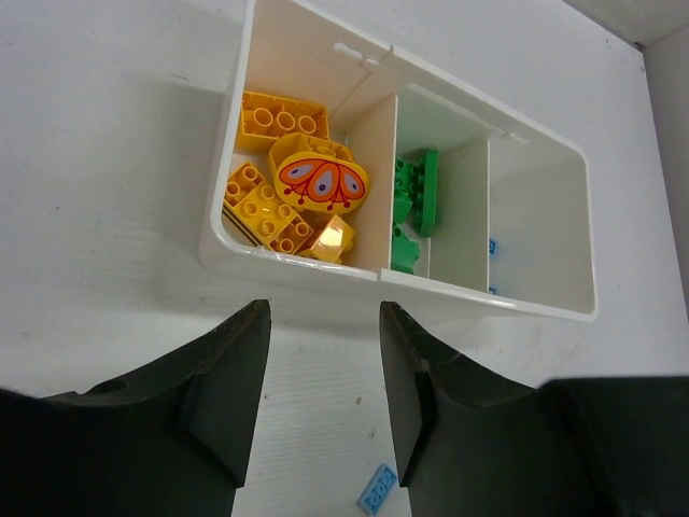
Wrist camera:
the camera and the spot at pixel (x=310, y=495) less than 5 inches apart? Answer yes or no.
No

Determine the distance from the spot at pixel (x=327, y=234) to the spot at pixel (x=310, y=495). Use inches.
6.7 inches

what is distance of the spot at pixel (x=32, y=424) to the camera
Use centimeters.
3.9 centimeters

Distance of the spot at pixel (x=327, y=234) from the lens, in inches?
10.6 inches

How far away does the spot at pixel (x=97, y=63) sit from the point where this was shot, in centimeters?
25.0 centimeters

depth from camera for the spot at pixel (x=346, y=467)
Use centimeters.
28.9 centimeters

